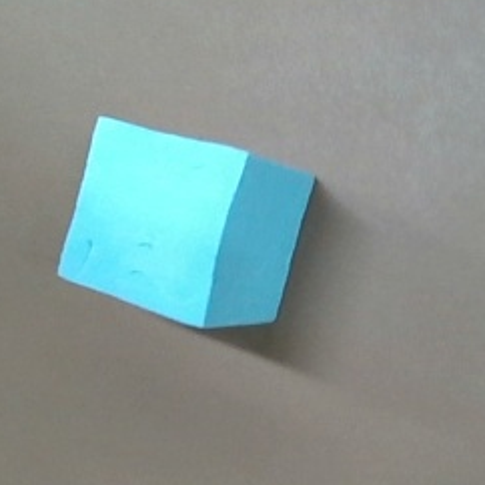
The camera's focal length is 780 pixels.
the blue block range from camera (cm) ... 25.6
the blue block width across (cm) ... 6.0
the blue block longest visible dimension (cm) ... 8.5
